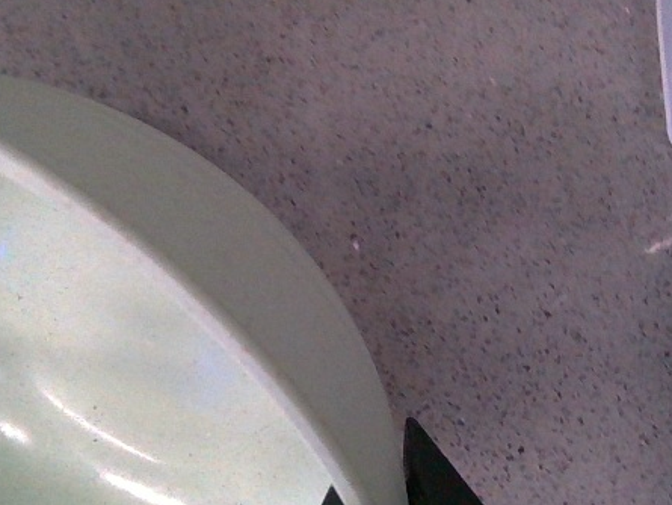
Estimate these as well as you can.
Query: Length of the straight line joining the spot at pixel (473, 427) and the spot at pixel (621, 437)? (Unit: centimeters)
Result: 5.8
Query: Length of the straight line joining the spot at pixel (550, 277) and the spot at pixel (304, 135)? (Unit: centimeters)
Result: 12.1
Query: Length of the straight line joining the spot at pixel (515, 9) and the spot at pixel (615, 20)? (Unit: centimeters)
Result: 4.4
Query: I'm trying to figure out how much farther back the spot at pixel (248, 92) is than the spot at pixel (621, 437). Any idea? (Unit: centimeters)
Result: 4.1
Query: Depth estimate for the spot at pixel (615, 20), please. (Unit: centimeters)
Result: 27.8
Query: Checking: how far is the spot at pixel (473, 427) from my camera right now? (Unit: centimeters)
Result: 23.6
